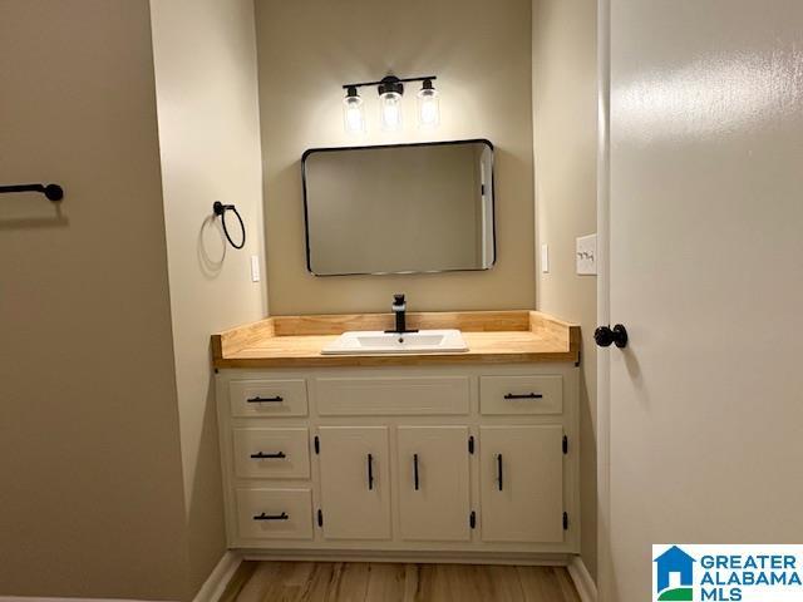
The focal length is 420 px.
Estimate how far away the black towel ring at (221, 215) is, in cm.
167.4
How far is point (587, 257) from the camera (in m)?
1.314
